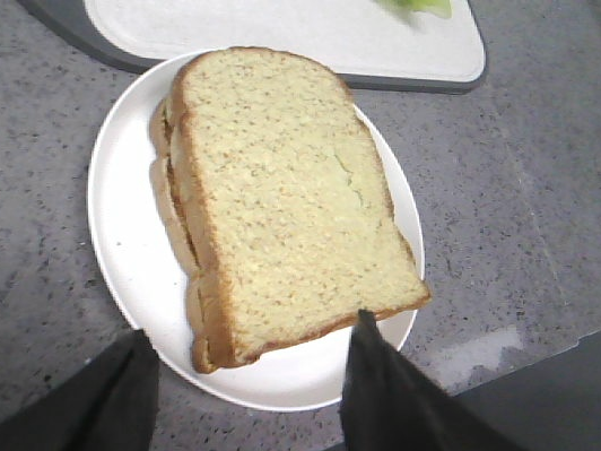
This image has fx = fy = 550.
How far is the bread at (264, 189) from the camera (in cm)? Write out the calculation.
True span ≈ 13.7 cm
Opposite edges: (219, 51), (314, 337)
Apparent span = sqrt((314 - 219)^2 + (337 - 51)^2) = 301 px
Distance from the camera = focal length * true span / apparent span = 550 * 13.7 / 301 = 25.0 cm
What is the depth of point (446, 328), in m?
0.33
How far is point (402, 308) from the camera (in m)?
0.27
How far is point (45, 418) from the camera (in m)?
0.08
